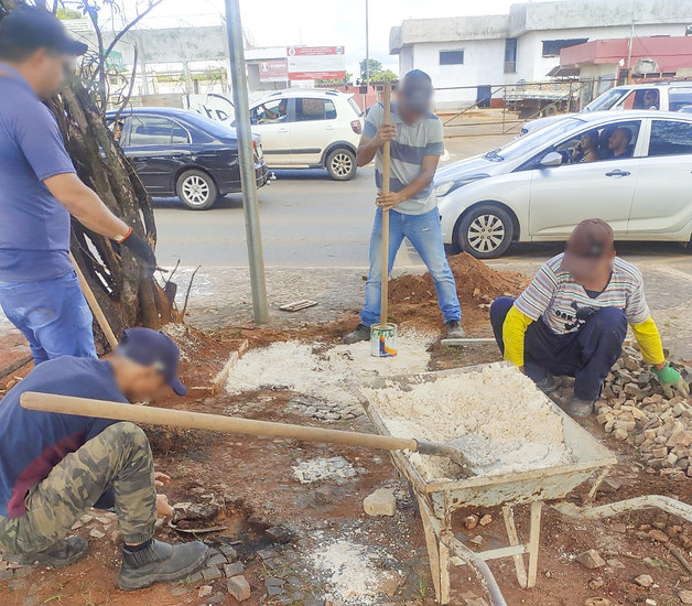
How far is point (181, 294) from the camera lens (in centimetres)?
646

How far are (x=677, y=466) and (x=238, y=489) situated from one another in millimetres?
2368

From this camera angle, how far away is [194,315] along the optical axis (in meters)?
5.93

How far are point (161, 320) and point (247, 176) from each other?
1.40m

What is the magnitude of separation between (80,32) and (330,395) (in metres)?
3.70

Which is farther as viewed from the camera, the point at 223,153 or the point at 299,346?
the point at 223,153

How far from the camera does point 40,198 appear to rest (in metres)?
2.84

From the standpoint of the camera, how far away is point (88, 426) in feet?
7.66

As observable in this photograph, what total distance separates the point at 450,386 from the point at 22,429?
6.34 feet

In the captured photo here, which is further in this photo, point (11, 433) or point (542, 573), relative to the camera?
point (542, 573)

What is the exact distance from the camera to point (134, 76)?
4.45 m

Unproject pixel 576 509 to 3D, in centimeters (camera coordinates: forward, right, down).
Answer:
(242, 93, 83)

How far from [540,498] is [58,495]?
6.07 ft

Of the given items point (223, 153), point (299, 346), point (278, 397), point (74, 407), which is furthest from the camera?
point (223, 153)

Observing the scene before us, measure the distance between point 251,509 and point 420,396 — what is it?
1037mm

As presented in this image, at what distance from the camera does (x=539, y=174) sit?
728cm

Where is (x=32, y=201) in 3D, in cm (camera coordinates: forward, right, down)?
(282, -147, -48)

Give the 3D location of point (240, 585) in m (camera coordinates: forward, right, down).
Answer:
(2.47, -0.43, 1.17)

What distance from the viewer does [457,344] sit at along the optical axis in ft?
16.5

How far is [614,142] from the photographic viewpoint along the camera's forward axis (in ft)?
23.6

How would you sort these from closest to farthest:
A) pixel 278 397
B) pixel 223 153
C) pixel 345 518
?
pixel 345 518, pixel 278 397, pixel 223 153

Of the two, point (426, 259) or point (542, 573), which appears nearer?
point (542, 573)

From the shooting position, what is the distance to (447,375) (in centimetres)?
313
